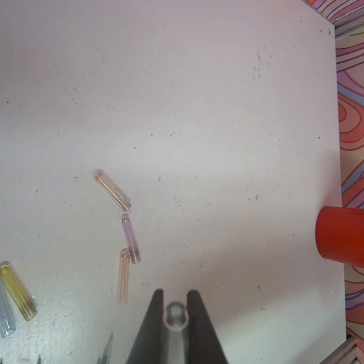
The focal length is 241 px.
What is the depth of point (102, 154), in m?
0.255
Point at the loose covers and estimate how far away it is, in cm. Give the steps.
Pixel: (18, 293)
Opposite edges: (0, 266), (34, 317)
Apparent size = √((34 - 0)² + (317 - 266)²) = 61 px
Physical size ≈ 5.2 cm
Depth = focal length · physical size / apparent size = 241 · 5.2 / 61 = 20.5 cm
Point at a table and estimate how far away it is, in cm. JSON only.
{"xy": [90, 69], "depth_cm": 25.3}
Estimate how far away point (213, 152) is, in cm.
34.5
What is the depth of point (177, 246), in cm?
30.2
